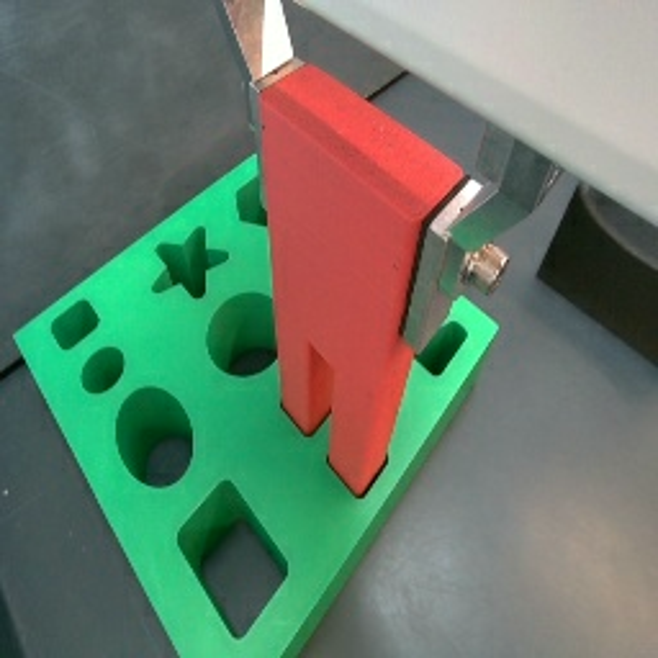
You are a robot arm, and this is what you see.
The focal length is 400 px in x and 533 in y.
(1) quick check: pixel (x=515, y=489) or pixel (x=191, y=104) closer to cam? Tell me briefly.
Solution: Depth-wise, of pixel (x=515, y=489) and pixel (x=191, y=104), the nearer is pixel (x=515, y=489).
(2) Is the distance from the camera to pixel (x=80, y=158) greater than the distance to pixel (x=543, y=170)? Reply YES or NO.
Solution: YES.
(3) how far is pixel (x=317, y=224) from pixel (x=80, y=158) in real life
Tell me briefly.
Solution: Straight-line distance, pixel (x=80, y=158) to pixel (x=317, y=224): 29.0 centimeters.
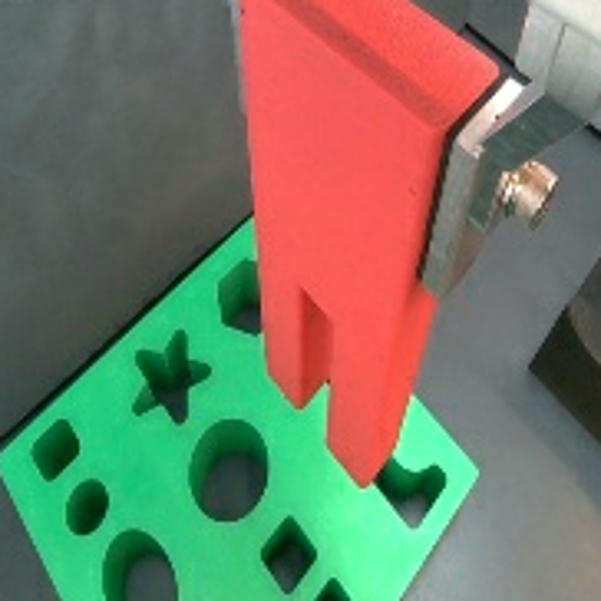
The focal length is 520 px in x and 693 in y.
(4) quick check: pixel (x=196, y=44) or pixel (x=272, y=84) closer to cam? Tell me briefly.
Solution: Depth-wise, of pixel (x=196, y=44) and pixel (x=272, y=84), the nearer is pixel (x=272, y=84).
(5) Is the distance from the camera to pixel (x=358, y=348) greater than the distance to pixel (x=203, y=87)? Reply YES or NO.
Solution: NO.
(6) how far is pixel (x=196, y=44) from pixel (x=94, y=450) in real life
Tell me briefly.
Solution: Straight-line distance, pixel (x=94, y=450) to pixel (x=196, y=44): 26.0 centimeters.
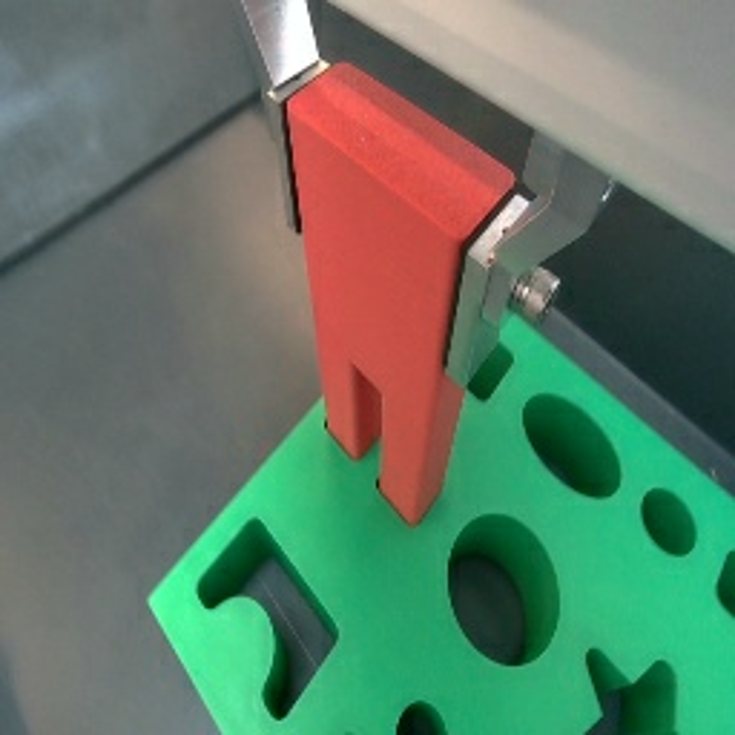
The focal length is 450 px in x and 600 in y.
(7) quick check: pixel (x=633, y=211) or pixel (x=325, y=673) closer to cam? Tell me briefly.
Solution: Depth-wise, of pixel (x=633, y=211) and pixel (x=325, y=673), the nearer is pixel (x=325, y=673).
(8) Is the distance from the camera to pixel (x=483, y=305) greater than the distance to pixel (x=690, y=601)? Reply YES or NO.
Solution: NO.
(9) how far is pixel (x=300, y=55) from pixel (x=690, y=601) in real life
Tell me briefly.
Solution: Straight-line distance, pixel (x=690, y=601) to pixel (x=300, y=55): 23.9 centimeters.
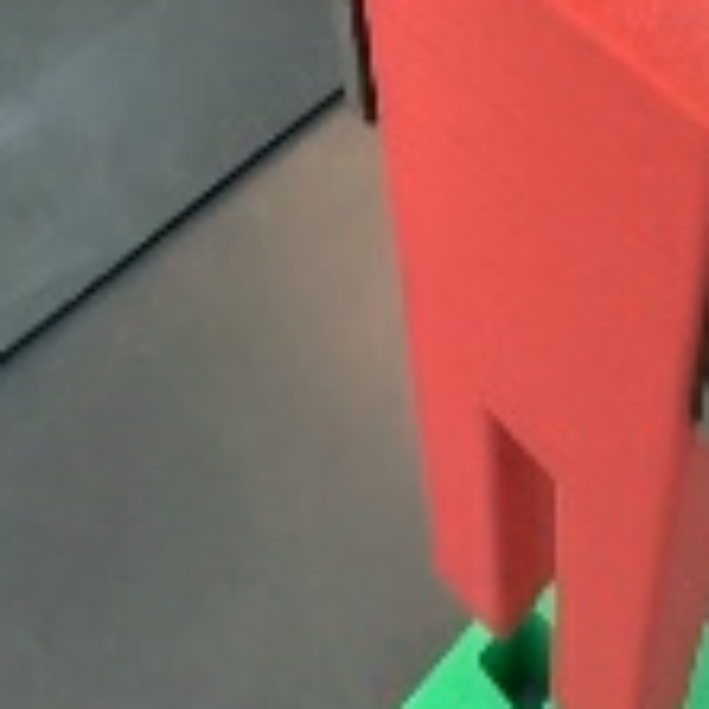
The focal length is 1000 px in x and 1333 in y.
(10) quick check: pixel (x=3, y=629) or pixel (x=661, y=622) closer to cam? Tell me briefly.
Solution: Depth-wise, of pixel (x=3, y=629) and pixel (x=661, y=622), the nearer is pixel (x=661, y=622).
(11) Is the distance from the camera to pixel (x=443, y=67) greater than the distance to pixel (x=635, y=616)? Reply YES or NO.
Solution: NO.
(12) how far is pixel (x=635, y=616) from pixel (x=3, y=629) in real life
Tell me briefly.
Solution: Straight-line distance, pixel (x=3, y=629) to pixel (x=635, y=616): 35.4 centimeters.
